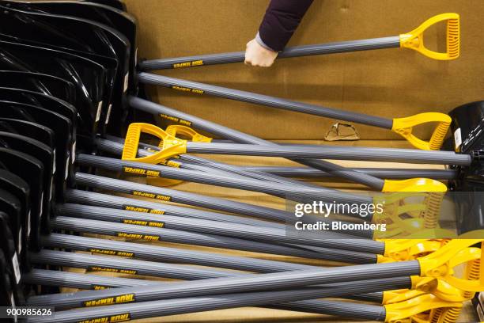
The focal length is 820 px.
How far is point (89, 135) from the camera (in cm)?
236.2
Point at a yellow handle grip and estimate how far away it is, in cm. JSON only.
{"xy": [414, 185], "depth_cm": 226.9}
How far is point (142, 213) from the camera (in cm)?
224.1
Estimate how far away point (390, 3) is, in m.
2.432
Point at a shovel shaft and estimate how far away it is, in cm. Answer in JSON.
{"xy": [240, 283], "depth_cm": 204.5}
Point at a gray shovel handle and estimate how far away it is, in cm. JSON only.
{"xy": [282, 55], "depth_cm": 242.3}
